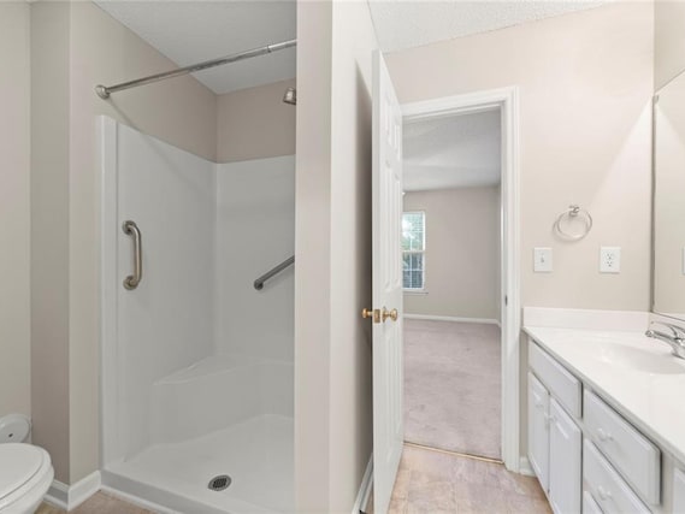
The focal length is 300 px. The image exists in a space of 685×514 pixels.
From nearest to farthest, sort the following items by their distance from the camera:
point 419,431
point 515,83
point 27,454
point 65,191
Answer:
point 27,454
point 65,191
point 515,83
point 419,431

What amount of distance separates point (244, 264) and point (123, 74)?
4.27ft

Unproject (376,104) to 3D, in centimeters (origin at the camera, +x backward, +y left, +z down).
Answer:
(-116, -13, -59)

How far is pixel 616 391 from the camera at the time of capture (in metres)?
0.87

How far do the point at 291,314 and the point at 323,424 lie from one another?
3.87ft

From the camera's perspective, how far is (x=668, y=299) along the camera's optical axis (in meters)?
1.41

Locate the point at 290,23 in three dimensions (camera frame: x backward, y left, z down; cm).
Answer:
(-165, 29, -128)

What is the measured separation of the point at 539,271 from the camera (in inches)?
63.6

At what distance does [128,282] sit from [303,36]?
57.9 inches

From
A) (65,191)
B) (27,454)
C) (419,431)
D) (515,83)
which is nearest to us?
(27,454)

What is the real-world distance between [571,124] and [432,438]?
6.40ft

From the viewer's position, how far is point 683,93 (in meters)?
1.34

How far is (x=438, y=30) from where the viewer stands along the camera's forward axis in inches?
65.5

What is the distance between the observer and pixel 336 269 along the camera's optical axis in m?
1.01

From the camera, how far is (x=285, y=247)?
2.12 meters

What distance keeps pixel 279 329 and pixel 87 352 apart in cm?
105

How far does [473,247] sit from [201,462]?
5.14 metres

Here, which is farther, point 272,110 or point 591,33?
point 272,110

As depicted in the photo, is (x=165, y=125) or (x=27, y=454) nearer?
(x=27, y=454)

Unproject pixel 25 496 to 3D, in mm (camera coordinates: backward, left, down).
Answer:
(-918, 1004, 759)

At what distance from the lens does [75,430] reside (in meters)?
1.35

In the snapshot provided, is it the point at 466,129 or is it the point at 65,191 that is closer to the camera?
the point at 65,191

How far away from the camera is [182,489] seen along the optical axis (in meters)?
1.31
